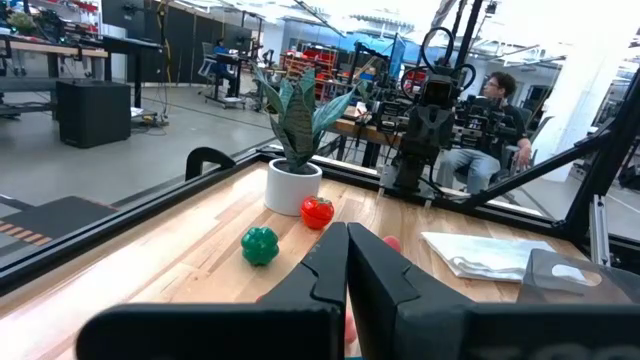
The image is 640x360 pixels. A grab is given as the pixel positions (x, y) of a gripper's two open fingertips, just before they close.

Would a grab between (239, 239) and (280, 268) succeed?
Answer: Yes

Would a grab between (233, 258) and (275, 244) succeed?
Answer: Yes

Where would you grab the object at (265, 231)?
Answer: [[231, 250], [285, 256]]

